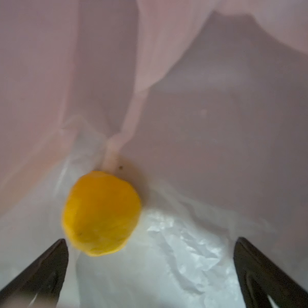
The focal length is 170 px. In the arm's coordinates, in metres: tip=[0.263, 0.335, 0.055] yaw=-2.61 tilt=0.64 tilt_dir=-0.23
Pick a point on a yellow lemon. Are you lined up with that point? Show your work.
Yellow lemon: at (101, 216)
Spot straight below the gripper: (171, 219)
Error right in the picture: about -0.038 m
Error up in the picture: about 0.008 m
Picture right, in the arm's axes = (cos(yaw), sin(yaw)) = (cos(-2.61), sin(-2.61)) = (-0.862, -0.507)
Picture up, in the arm's axes = (-sin(yaw), cos(yaw)) = (0.507, -0.862)
Move = error right * picture right + error up * picture up = -0.038 * (-0.862, -0.507) + 0.008 * (0.507, -0.862) = (0.037, 0.012) m
Goal = tip + move = (0.263, 0.335) + (0.037, 0.012) = (0.300, 0.347) m
Length of the move = sqrt(0.037^2 + 0.012^2) = 0.039 m
Lined up (within 0.02 m)? 0.039 >= 0.02, so no
